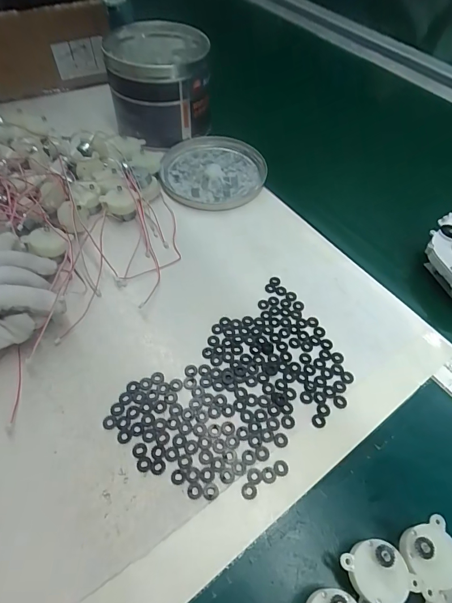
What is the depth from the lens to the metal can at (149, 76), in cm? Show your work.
Opposite edges: (158, 20), (158, 149)
Real span across the line of sight ≈ 16.8 cm
Span in the image = 149 - 20 = 129 px
Focal length ≈ 360 px
Depth = focal length * real span / span in the image = 360 * 16.8 / 129 = 46.9 cm
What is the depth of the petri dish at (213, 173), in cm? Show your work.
Opposite edges: (159, 173), (267, 173)
Real span across the line of sight ≈ 13.6 cm
Span in the image = 267 - 159 = 108 px
Depth = focal length * real span / span in the image = 360 * 13.6 / 108 = 45.3 cm
